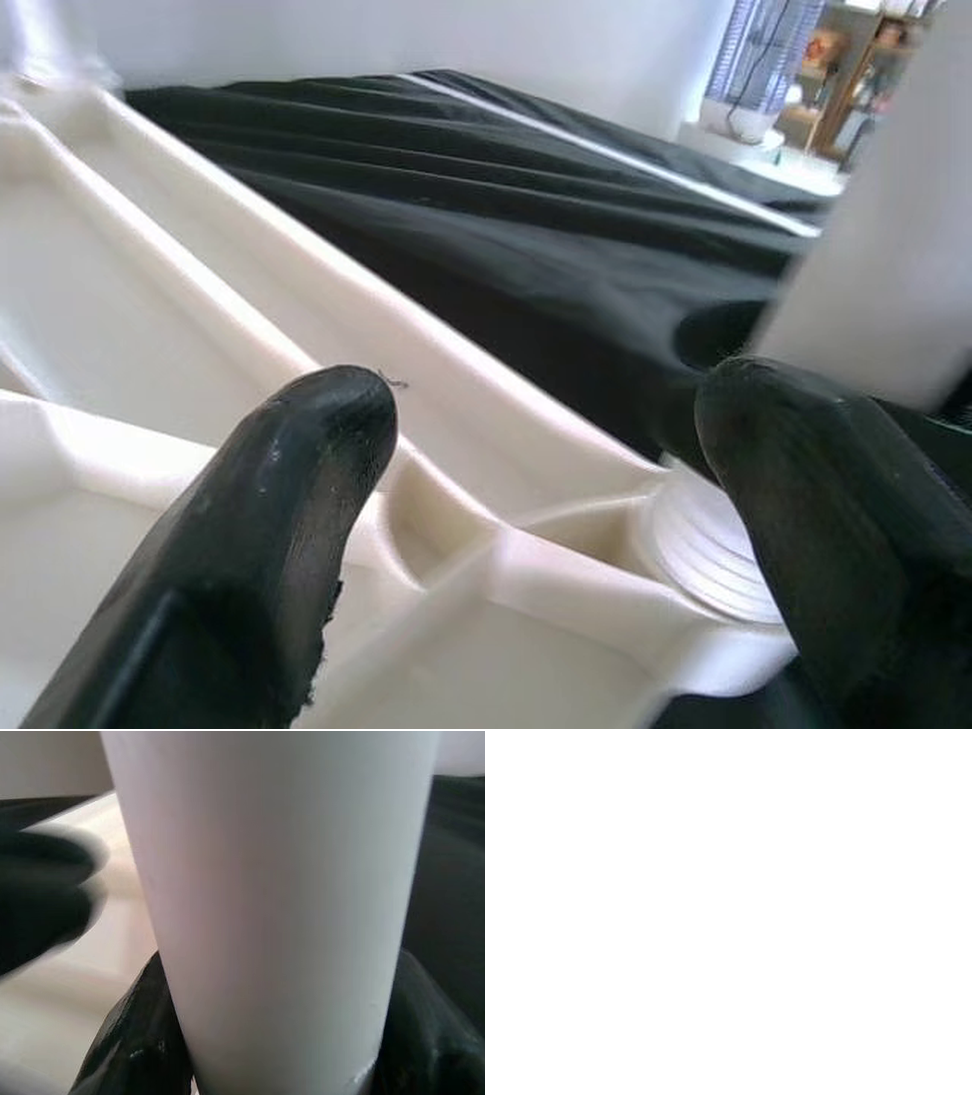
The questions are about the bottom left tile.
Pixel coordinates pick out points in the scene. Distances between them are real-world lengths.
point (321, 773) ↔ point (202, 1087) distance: 2.3 inches
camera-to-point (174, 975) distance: 2.3 inches
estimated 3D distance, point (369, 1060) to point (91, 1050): 1.9 inches
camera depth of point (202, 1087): 2.6 inches
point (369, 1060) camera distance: 2.4 inches
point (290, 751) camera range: 1.8 inches
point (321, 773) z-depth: 1.8 inches
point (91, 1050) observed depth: 2.4 inches
